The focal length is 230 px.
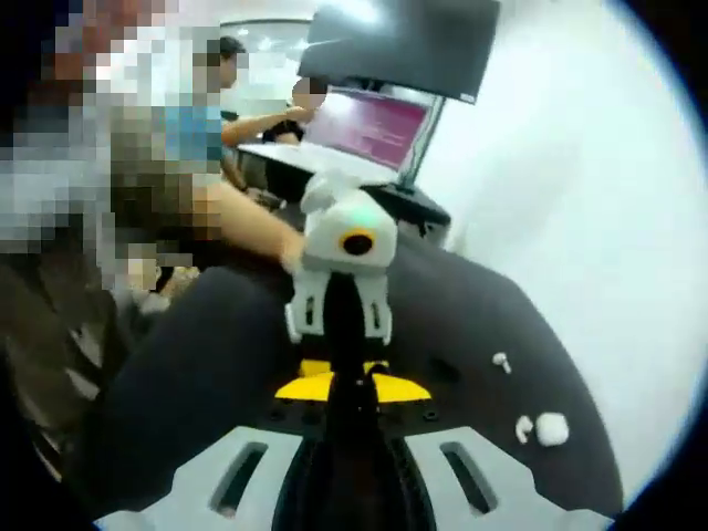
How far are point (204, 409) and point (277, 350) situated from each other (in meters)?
0.085

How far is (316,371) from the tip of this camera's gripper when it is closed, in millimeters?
48

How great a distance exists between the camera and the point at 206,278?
226 mm

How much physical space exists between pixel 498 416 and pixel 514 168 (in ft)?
2.968

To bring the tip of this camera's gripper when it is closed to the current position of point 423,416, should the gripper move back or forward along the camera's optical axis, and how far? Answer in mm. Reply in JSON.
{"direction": "back", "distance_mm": 62}

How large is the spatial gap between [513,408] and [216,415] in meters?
0.297

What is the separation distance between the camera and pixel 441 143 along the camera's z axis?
1627 mm

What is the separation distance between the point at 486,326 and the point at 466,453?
0.343 m

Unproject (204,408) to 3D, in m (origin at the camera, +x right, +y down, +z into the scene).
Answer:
(-0.104, 0.099, 0.115)

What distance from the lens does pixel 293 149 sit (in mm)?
607

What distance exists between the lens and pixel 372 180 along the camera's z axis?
468mm

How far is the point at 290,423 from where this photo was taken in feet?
0.205

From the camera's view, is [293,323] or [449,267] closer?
[293,323]

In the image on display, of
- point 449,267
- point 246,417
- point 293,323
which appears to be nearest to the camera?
point 246,417

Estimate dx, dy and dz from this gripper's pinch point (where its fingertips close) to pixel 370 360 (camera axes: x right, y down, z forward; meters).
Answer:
(0.001, 0.016, 0.043)

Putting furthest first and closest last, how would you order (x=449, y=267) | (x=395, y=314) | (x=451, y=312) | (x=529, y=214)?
1. (x=529, y=214)
2. (x=449, y=267)
3. (x=451, y=312)
4. (x=395, y=314)

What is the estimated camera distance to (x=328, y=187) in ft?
0.593

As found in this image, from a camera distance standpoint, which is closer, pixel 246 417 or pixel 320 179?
pixel 246 417

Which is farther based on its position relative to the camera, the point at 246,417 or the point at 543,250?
the point at 543,250

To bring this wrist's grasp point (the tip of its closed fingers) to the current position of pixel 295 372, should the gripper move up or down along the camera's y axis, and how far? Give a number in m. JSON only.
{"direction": "down", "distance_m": 0.031}

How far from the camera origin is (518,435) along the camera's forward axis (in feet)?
0.501

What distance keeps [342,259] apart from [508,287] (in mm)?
567

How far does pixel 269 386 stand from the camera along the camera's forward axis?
0.505 feet

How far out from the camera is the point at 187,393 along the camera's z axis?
0.118 metres

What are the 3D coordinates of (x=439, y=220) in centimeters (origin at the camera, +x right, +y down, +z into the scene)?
(45.9, -24.9, 118.5)

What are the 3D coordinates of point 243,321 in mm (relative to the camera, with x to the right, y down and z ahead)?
(-104, 51, 200)
